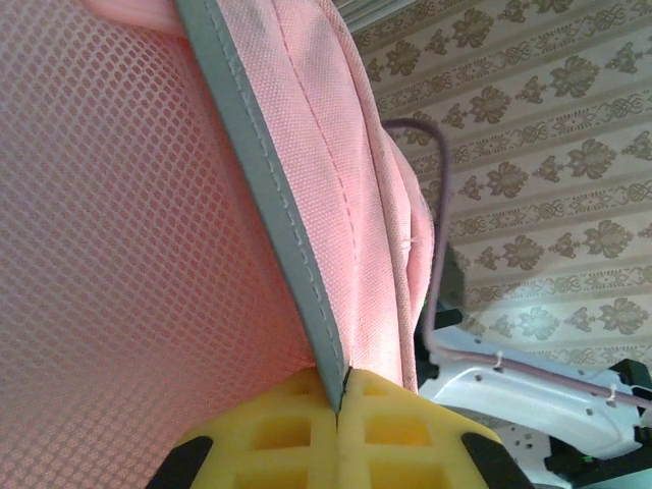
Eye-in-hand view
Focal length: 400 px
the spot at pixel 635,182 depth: 65.0 cm
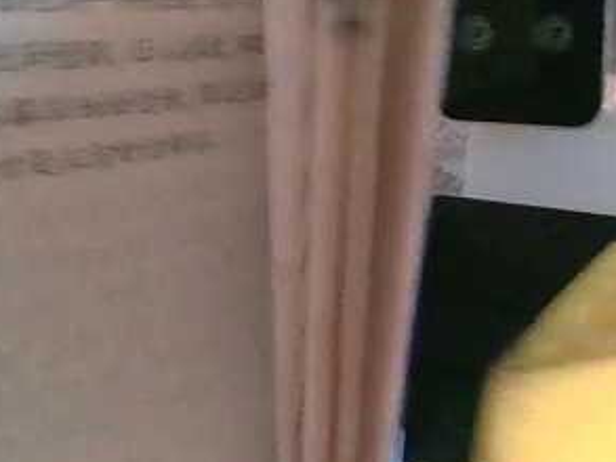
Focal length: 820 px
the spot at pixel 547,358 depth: 11.8 cm
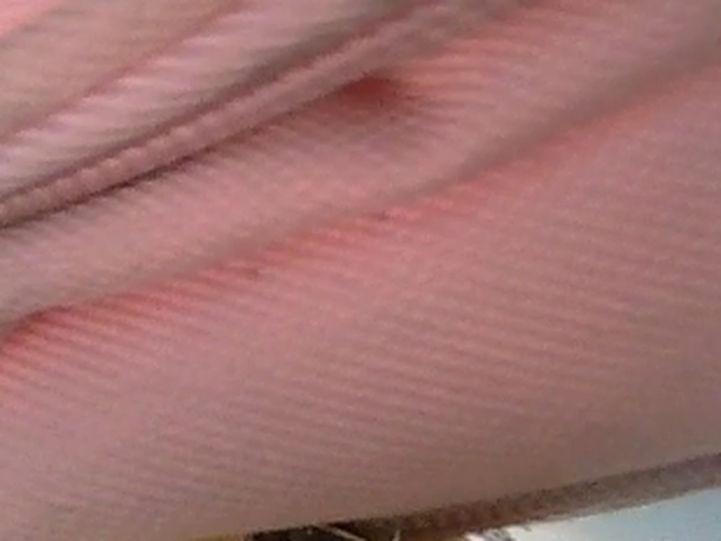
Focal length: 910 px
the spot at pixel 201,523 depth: 7.3 cm
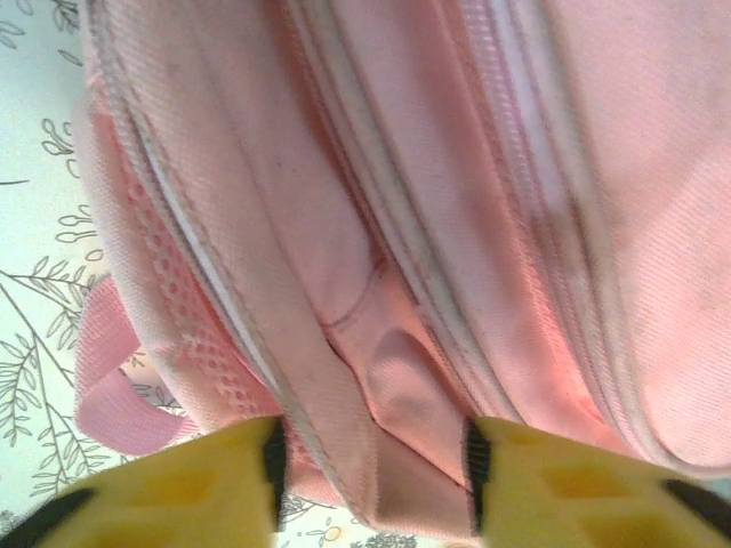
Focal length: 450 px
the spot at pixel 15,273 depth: 13.7 cm
